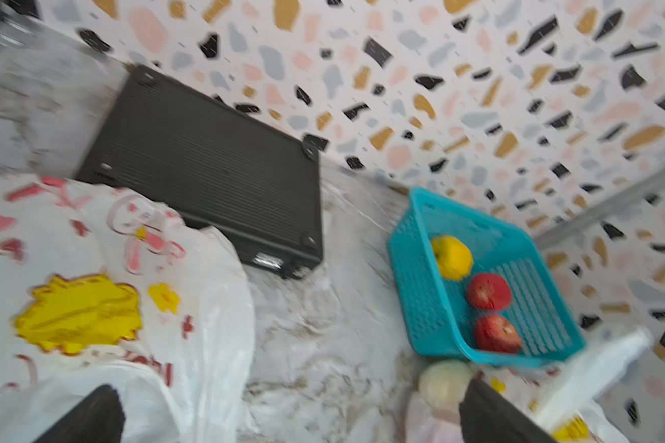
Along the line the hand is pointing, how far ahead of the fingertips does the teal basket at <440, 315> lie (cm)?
28.0
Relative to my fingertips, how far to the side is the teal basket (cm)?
right: 19.8
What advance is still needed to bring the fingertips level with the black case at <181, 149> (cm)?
32.3
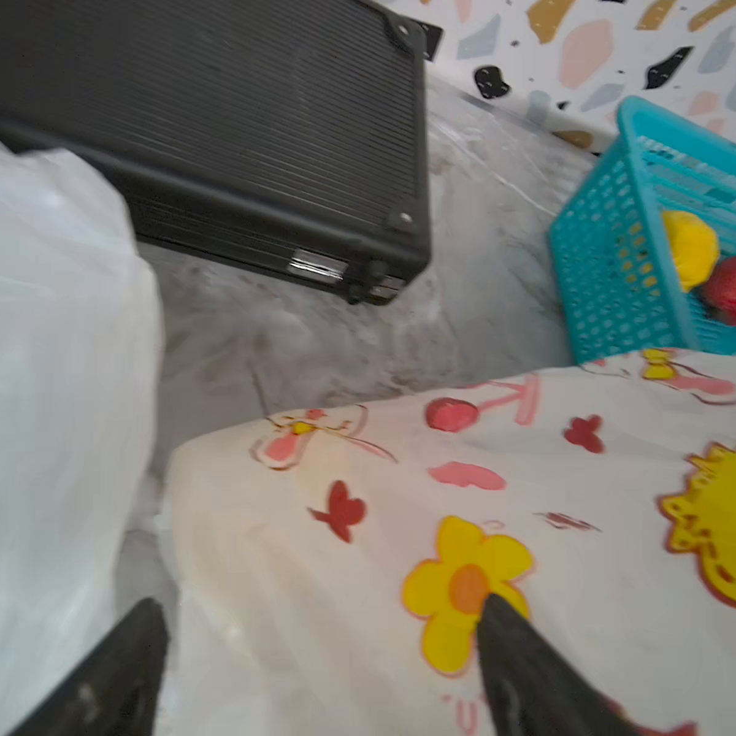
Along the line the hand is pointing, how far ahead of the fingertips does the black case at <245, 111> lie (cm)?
20.3
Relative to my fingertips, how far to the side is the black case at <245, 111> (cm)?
left: 4.2
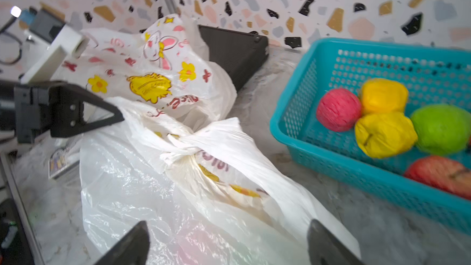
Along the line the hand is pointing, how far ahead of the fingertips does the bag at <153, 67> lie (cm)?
25.6
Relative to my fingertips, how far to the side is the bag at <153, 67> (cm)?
left: 13.3
